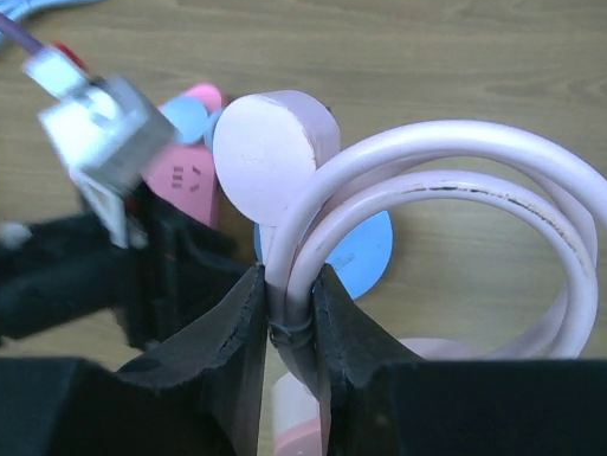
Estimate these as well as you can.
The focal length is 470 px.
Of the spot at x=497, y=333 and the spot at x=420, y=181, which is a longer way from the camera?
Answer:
the spot at x=497, y=333
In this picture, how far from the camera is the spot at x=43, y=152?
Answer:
0.426 m
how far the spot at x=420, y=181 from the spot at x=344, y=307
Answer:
0.035 m
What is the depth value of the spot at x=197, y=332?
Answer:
0.093 m
